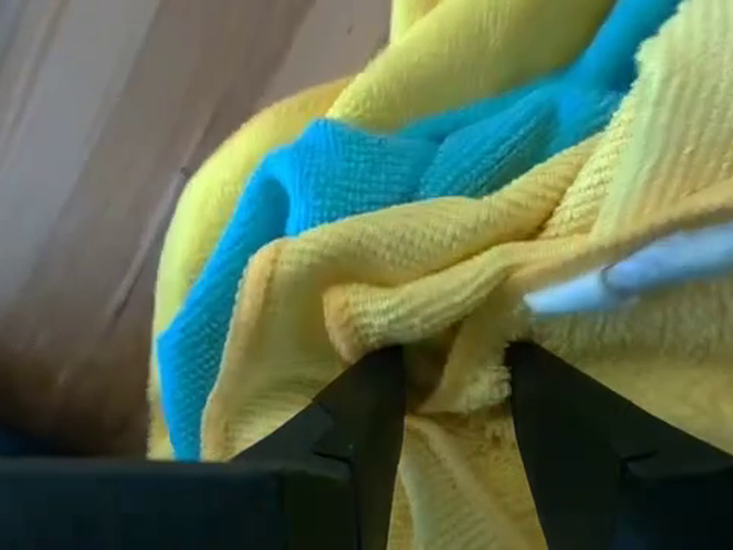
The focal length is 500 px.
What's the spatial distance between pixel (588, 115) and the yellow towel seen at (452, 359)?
5.4 cm
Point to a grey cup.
I can't spot any grey cup.
